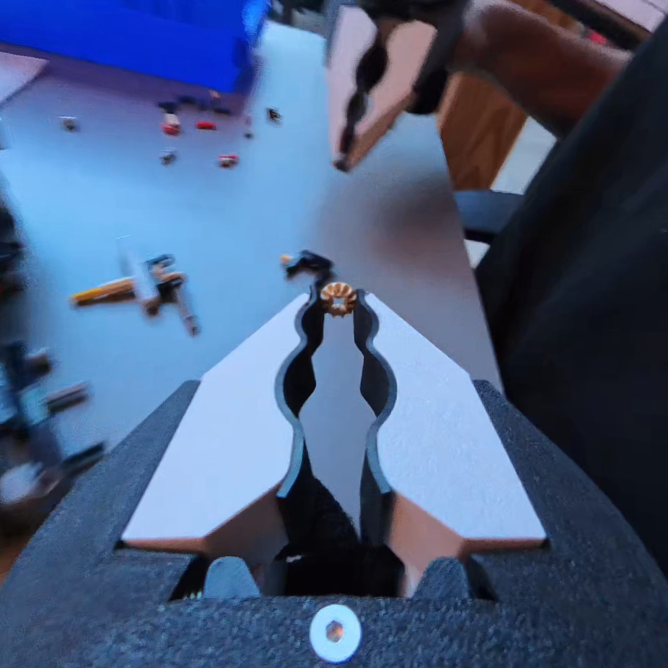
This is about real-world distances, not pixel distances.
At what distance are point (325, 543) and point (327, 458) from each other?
3.9cm

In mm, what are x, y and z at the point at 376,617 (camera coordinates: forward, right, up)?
(50, 5, -35)

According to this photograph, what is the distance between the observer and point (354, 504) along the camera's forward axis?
7.22 inches

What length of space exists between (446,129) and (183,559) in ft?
2.968

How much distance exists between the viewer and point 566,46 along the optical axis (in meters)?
0.322

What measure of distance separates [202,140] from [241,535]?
36.2 cm

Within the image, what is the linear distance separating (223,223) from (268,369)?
0.717 feet

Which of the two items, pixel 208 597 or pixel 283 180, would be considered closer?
pixel 208 597

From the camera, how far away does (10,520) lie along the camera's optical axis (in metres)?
0.142

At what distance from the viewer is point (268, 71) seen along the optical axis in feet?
1.563

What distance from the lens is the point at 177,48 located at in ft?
1.291

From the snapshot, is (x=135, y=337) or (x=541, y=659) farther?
(x=135, y=337)

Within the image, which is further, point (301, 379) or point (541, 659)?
point (301, 379)

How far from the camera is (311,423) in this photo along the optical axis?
206mm

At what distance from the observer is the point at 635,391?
0.612 ft

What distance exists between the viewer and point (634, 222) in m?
0.207

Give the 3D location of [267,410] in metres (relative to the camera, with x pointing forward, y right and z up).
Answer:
(0.087, -0.014, -0.017)

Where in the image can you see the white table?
(179, 213)

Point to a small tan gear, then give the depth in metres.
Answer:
(338, 298), 0.144 metres
